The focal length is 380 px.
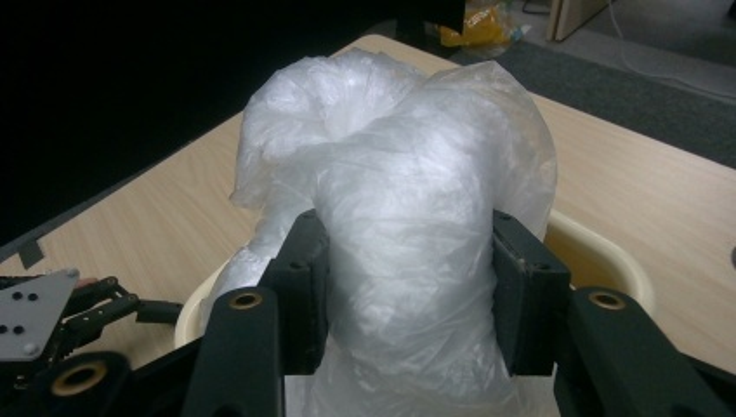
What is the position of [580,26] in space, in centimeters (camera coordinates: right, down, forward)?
(91.5, -77.9, 160.7)

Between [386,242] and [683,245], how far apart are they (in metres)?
0.33

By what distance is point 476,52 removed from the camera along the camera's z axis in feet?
5.33

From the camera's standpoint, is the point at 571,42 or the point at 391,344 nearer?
the point at 391,344

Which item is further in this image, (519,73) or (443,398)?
(519,73)

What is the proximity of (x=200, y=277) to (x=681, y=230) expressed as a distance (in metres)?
0.43

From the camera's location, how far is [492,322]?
0.289 feet

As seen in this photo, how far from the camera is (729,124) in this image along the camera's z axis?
1.17 m

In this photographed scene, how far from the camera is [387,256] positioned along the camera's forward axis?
83 mm

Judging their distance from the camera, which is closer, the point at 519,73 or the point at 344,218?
the point at 344,218

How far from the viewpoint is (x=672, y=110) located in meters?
1.24

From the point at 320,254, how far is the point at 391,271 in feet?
0.05

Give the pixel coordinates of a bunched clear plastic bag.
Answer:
(408, 209)

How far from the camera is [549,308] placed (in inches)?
2.90

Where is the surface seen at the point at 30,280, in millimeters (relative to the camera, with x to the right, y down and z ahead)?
(-207, 44, 230)

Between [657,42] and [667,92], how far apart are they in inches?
12.50

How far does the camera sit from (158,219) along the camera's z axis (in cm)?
42.8

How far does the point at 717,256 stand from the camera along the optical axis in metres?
0.29
